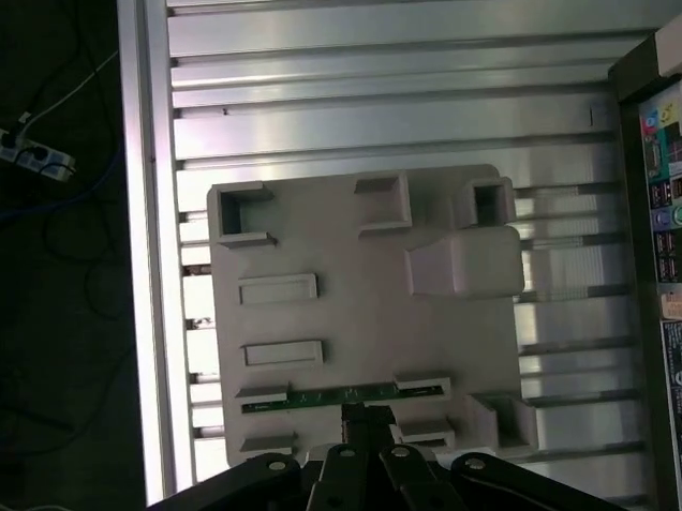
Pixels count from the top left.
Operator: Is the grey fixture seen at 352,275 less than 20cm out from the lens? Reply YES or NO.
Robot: NO
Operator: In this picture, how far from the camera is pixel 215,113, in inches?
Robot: 12.7in
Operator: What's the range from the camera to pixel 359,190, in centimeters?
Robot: 30.1cm
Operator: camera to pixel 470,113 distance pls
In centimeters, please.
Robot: 32.6cm
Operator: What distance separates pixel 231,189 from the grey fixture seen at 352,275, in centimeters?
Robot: 10.4cm
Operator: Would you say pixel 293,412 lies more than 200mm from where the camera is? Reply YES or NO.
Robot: YES
